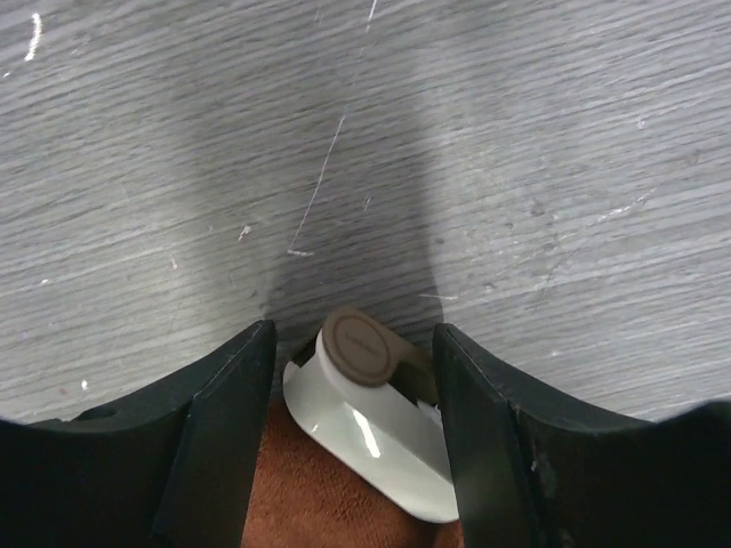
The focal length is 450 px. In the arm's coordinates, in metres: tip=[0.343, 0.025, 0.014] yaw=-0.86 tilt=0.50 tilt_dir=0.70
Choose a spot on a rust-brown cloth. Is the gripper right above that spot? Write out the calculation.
Rust-brown cloth: pixel (311, 501)
Where the gripper would land: (352, 332)
Gap right in the image ≈ -0.013 m
Gap up in the image ≈ -0.039 m
Image right, in the arm's axes = (cos(yaw), sin(yaw)) = (cos(-0.86), sin(-0.86)) = (0.652, -0.758)
Image up, in the arm's axes = (-sin(yaw), cos(yaw)) = (0.758, 0.652)
Move = gap right · image right + gap up · image up = -0.013 · (0.652, -0.758) + (-0.039) · (0.758, 0.652) = (-0.038, -0.016) m
Target = tip + move = (0.343, 0.025) + (-0.038, -0.016) = (0.305, 0.009) m
Distance to move = √((-0.038)² + (-0.016)²) = 0.041 m
Lined up (within 0.02 m)? 0.041 ≥ 0.02, so no
